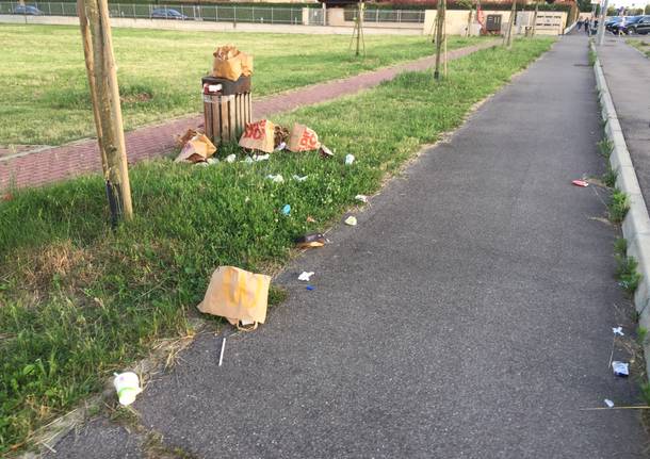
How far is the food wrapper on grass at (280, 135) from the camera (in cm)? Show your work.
Edges: (278, 125), (277, 148)
True size ≈ 30.5 cm
Size in the image = √((278 - 277)² + (148 - 125)²) = 23 px
Focal length ≈ 550 px
Depth = focal length × true size / size in the image = 550 × 30.5 / 23 = 729.3 cm
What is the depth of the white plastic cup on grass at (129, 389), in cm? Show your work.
Edges: (127, 371), (127, 406)
True size ≈ 17.6 cm
Size in the image = 406 - 371 = 35 px
Depth = focal length × true size / size in the image = 550 × 17.6 / 35 = 276.6 cm
